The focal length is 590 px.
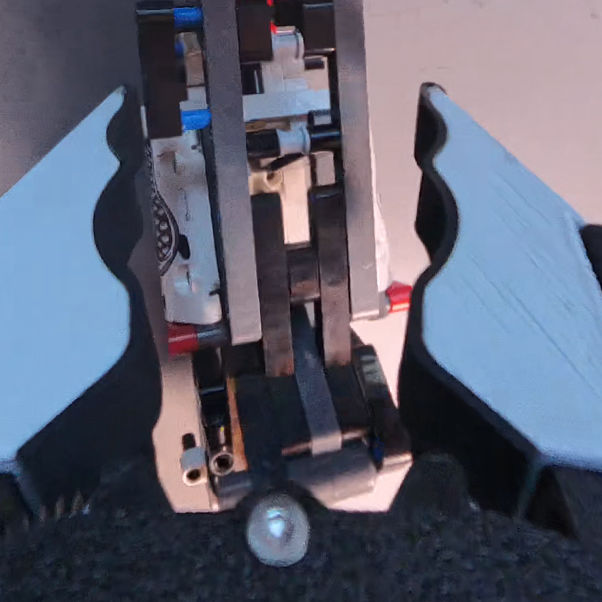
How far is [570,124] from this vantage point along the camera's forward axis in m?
0.248

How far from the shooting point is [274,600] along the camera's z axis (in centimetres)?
5.6

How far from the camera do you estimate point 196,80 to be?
0.135 meters

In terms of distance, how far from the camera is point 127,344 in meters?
0.076
